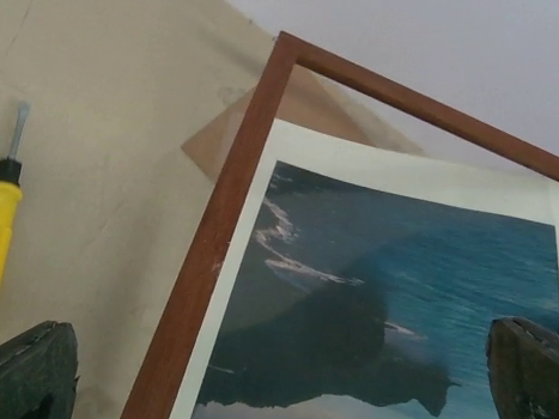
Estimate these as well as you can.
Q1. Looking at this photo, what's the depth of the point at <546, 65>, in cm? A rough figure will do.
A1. Approx. 64 centimetres.

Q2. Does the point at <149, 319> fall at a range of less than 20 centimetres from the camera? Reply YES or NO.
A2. NO.

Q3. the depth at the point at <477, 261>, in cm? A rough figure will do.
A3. Approx. 33 centimetres.

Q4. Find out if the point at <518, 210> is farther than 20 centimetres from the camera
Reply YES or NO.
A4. YES.

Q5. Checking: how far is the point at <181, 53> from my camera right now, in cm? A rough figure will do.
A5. Approx. 45 centimetres.

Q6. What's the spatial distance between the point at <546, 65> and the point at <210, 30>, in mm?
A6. Approx. 470 millimetres.

